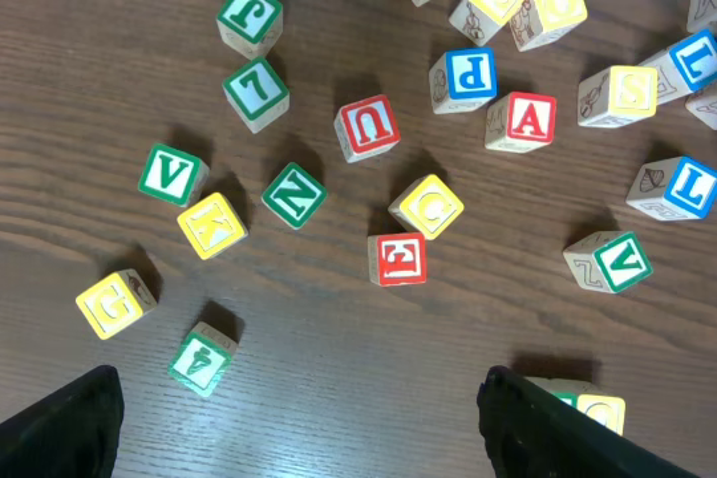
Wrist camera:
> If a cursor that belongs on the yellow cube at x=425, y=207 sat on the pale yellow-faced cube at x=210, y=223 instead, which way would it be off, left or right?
left
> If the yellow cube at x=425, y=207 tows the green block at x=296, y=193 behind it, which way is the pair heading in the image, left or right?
right
